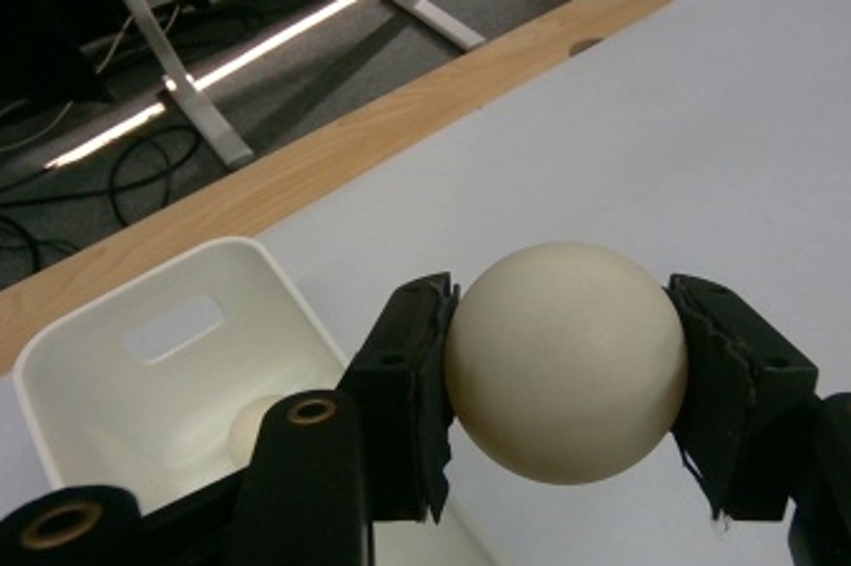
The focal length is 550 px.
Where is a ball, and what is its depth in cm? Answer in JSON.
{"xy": [565, 343], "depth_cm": 8.2}
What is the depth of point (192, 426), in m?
0.273
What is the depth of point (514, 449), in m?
0.085
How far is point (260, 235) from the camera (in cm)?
36.5
